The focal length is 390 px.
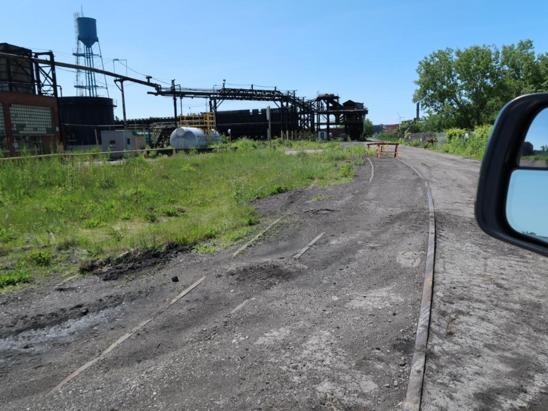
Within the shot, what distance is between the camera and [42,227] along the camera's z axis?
828 cm

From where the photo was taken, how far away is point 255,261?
242 inches

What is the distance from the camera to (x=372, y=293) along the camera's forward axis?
469cm

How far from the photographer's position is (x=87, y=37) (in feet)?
227

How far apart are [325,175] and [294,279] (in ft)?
37.7

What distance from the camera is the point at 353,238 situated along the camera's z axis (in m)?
7.28

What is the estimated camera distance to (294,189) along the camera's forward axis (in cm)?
1367

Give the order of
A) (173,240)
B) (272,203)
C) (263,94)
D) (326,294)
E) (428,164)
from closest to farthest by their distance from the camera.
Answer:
(326,294) < (173,240) < (272,203) < (428,164) < (263,94)

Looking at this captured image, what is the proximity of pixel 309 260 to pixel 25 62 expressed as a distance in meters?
38.3

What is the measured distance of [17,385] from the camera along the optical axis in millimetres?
3258

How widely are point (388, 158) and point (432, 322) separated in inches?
894

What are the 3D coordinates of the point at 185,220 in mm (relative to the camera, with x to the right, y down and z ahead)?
(-2147, 372, 9461)

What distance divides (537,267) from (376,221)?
11.2ft

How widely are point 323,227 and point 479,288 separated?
3813 mm

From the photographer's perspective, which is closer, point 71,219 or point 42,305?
point 42,305

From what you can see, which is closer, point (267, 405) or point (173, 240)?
point (267, 405)

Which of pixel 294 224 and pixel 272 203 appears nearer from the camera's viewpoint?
pixel 294 224

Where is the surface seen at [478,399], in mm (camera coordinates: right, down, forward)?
(1456, 1379, 2764)

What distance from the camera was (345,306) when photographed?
14.3 feet

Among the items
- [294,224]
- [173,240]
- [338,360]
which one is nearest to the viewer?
[338,360]

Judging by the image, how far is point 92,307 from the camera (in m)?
4.78

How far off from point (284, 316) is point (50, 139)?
3349cm

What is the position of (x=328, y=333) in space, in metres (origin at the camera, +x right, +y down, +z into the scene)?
(0.53, 1.25, 3.78)
